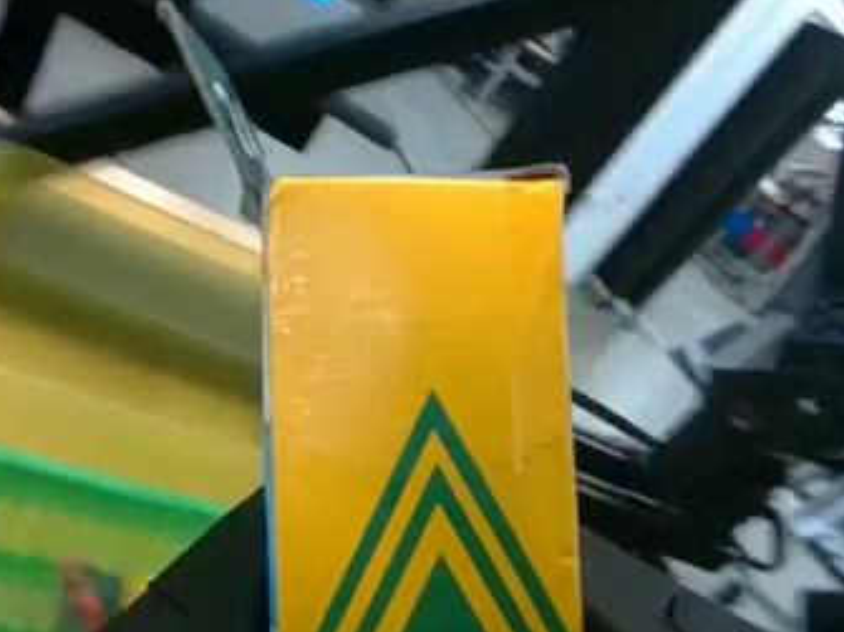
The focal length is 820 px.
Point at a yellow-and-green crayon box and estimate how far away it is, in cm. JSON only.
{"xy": [424, 517], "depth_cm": 6.8}
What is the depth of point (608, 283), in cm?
387.1
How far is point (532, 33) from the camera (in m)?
0.291
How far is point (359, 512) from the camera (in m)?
0.069
